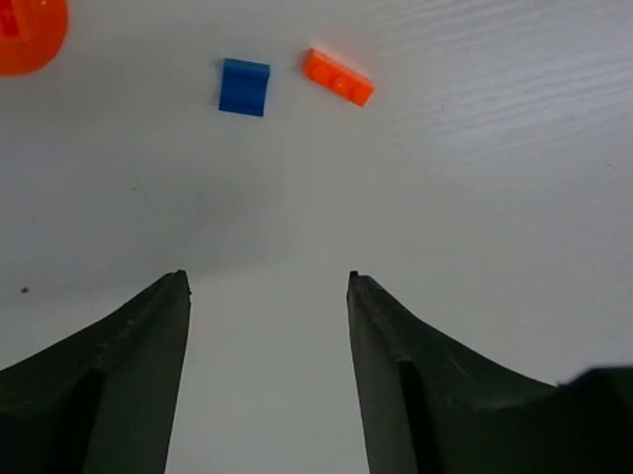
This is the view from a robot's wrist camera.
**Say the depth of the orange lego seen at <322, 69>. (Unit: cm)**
approximately 18.5 centimeters

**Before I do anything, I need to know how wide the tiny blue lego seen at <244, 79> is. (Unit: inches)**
approximately 0.6 inches

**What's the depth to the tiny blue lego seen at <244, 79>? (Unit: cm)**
approximately 18.6 centimeters

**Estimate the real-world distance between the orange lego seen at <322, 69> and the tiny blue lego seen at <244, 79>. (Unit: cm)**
approximately 2.6 centimeters

